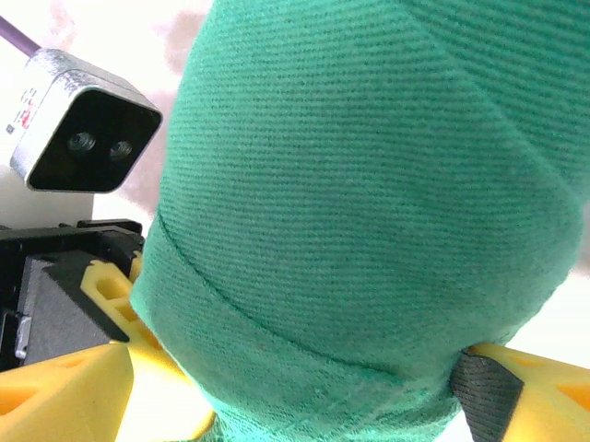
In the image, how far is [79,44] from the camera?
239 millimetres

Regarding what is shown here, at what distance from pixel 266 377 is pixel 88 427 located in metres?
0.039

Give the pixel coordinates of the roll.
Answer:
(369,203)

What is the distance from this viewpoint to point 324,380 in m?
0.076

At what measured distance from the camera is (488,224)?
2.55 inches

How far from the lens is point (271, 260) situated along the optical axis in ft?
0.233

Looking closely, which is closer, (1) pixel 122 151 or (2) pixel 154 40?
(1) pixel 122 151

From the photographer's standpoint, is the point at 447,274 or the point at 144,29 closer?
the point at 447,274

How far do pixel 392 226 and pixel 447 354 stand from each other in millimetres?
38

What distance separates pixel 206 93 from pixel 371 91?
0.105ft

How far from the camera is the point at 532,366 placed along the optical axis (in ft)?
0.249

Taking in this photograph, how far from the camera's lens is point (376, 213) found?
0.214 feet

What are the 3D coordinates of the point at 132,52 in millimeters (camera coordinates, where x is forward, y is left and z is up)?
(212, 96, 102)

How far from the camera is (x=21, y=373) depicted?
74mm

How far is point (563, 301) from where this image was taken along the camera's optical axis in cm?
11.7

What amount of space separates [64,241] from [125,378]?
0.074m

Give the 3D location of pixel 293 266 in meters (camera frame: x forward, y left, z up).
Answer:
(0.070, 0.000, -0.008)

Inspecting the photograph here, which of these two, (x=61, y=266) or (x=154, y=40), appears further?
(x=154, y=40)
